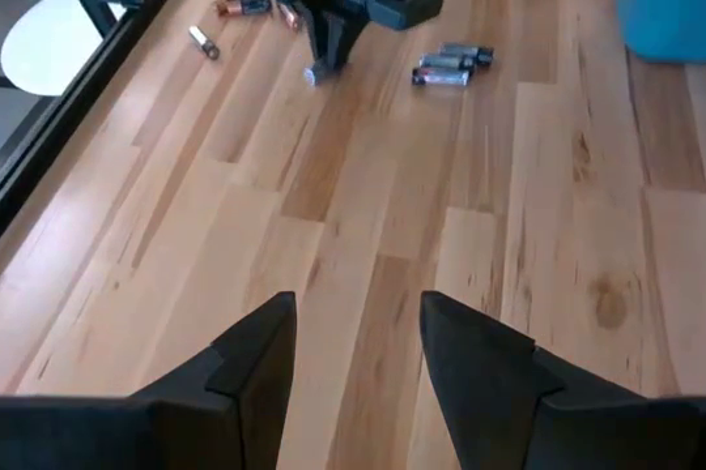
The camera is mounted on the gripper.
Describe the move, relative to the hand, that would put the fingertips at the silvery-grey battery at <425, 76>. Right: 7.8 centimeters / up: 6.3 centimeters / forward: 31.0 centimeters
